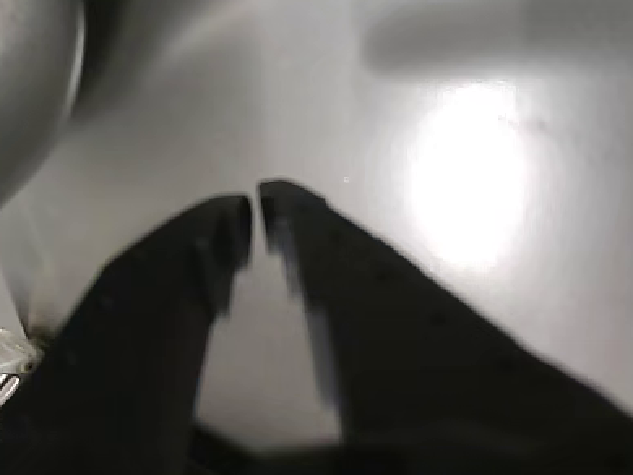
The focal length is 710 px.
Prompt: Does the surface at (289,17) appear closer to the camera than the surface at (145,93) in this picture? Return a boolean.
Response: true

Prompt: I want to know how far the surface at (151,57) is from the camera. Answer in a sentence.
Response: The surface at (151,57) lies at roughly 6.4 inches from the camera.

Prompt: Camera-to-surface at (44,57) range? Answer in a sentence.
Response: The distance from the camera to the surface at (44,57) is 5.4 inches.

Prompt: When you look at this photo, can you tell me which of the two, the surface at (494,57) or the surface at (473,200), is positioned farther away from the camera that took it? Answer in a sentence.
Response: Comparing how far the surface at (494,57) and the surface at (473,200) are from the camera, the farther is the surface at (473,200).

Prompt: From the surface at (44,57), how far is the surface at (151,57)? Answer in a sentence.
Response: In the real scene, the surface at (44,57) and the surface at (151,57) are separated by 1.2 inches, point to point.

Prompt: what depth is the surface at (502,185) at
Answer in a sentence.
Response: The depth of the surface at (502,185) is 5.3 inches.

